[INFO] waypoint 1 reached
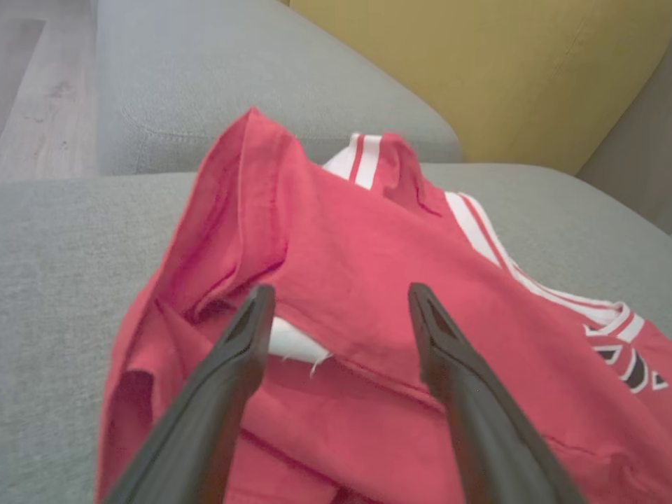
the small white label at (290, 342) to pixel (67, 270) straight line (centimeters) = 12.2
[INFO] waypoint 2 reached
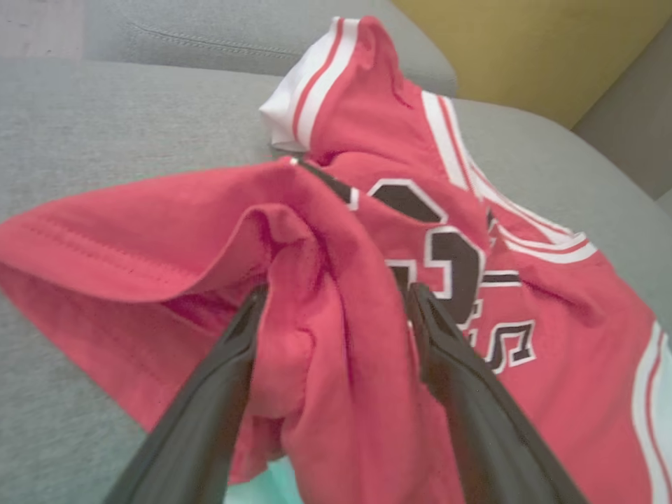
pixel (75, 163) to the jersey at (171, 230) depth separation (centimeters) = 5.3
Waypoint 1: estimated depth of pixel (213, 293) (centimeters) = 13.6
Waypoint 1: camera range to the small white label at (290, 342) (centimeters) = 12.7
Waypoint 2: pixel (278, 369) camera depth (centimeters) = 8.9
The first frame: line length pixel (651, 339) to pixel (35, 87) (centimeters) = 152.7
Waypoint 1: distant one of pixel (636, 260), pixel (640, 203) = pixel (640, 203)
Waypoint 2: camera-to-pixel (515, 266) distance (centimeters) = 19.3
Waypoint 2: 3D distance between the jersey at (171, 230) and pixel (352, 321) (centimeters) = 6.3
